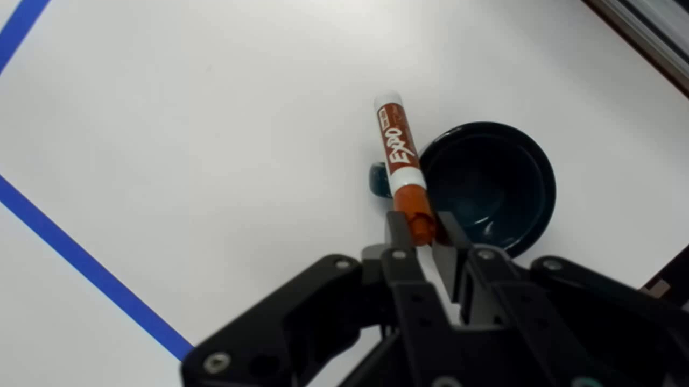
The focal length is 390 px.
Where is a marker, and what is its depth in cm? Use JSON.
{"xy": [399, 142], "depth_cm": 21.7}
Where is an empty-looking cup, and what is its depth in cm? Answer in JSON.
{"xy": [490, 182], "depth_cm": 35.5}
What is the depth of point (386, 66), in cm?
36.3
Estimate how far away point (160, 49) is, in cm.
38.1
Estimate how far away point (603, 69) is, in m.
0.35
